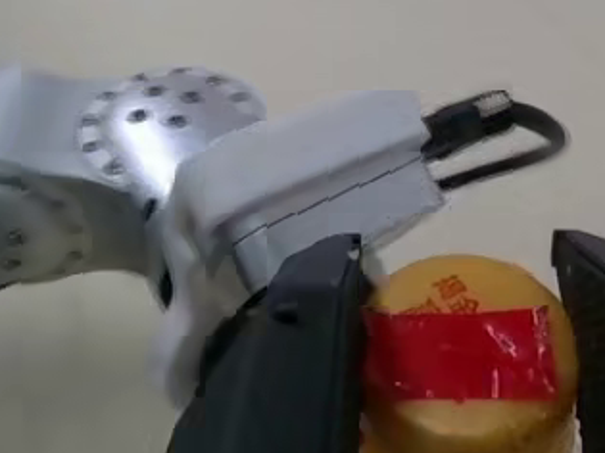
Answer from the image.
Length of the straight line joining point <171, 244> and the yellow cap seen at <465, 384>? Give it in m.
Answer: 0.101 metres
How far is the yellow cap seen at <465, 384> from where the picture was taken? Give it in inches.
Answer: 3.4 inches
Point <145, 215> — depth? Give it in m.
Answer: 0.211 metres
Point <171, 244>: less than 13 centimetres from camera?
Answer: no
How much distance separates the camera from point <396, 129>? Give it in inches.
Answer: 5.8 inches
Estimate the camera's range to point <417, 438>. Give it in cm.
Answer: 8.6 centimetres
